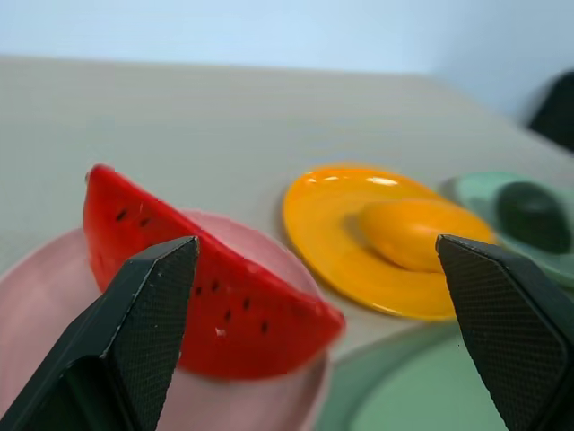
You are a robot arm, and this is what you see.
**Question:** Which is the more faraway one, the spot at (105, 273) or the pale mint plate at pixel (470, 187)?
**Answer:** pale mint plate at pixel (470, 187)

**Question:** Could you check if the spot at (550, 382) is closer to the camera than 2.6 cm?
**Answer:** No.

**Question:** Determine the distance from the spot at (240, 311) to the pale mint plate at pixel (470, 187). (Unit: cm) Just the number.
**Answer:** 35.5

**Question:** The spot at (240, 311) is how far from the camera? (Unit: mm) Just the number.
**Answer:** 164

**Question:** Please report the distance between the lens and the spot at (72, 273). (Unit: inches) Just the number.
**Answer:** 9.0

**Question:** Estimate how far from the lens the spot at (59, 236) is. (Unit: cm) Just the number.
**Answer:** 24.0

